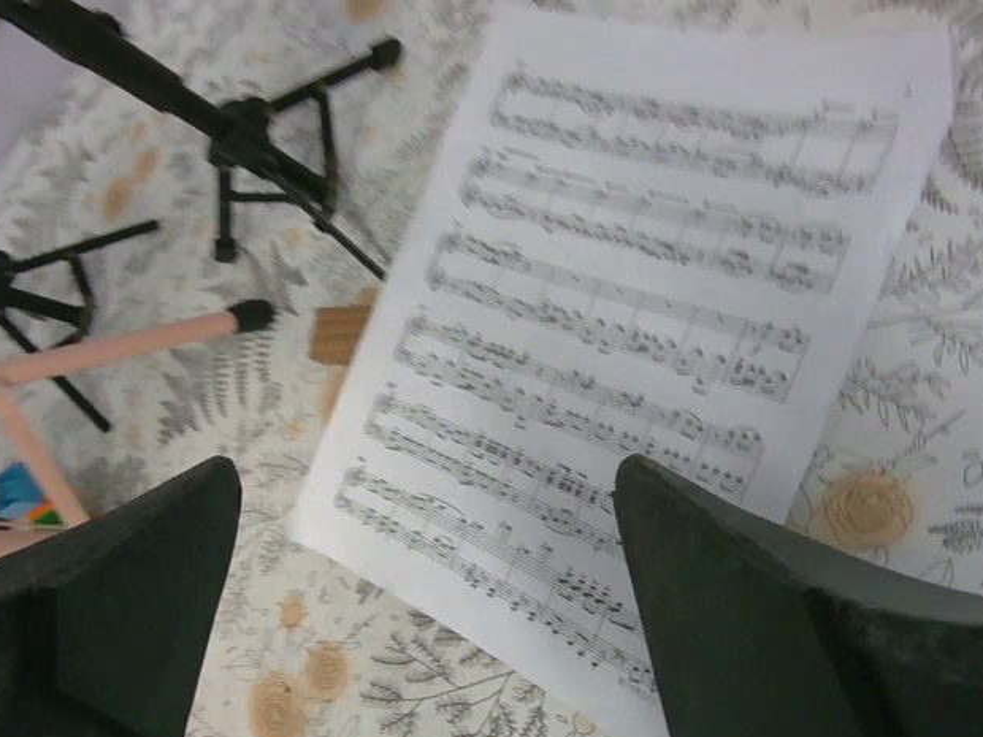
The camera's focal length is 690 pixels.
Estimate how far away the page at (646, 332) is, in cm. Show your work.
True size ~ 21.9 cm
Edge pixels: (408, 234), (828, 407)
Size in pixels = sqrt((828 - 408)**2 + (407 - 234)**2) = 454 px
Depth = focal length * true size / size in pixels = 690 * 21.9 / 454 = 33.3 cm
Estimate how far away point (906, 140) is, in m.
0.256
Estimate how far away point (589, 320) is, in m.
0.313
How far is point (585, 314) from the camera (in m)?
0.314
